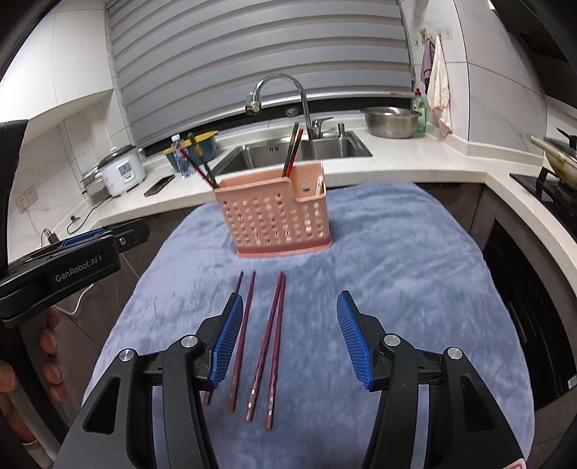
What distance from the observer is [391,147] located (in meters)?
0.68

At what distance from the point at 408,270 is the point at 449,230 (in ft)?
0.55

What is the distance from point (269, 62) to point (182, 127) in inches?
24.18

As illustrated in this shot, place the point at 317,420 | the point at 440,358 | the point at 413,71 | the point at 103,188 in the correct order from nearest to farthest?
1. the point at 440,358
2. the point at 317,420
3. the point at 413,71
4. the point at 103,188

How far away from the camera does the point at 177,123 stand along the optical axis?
3.443ft

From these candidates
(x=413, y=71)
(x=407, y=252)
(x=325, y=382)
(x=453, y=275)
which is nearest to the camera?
(x=325, y=382)

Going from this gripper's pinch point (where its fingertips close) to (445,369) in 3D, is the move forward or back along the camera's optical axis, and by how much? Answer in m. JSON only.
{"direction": "back", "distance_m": 0.072}

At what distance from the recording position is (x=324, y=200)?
35.4 cm

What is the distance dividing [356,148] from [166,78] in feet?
3.64

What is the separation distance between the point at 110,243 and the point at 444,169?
0.70 meters

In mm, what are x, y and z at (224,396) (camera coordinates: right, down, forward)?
(-80, 189, 220)

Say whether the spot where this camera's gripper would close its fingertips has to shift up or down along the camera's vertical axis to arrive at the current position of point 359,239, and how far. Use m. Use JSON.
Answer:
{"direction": "up", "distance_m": 0.043}

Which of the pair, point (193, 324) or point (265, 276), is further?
point (265, 276)

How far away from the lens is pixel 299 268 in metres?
0.37

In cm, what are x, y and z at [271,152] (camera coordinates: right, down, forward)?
(-8.9, -43.5, 102.0)

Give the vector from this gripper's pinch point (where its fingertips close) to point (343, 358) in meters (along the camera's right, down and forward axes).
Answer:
(0.063, 0.102, 0.109)

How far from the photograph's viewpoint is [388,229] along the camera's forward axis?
0.40m

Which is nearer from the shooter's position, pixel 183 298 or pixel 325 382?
pixel 325 382

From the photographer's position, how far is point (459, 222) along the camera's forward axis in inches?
24.21

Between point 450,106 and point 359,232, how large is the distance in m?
0.72

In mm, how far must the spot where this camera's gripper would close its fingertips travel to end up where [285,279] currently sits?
233

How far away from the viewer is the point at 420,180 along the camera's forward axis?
53.2 cm

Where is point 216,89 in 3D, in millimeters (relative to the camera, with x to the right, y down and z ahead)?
(-386, -804, 925)

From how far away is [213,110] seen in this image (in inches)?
39.48

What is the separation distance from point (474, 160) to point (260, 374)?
2.861 feet

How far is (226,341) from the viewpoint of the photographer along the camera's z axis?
8.5cm

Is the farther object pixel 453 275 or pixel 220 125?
pixel 220 125
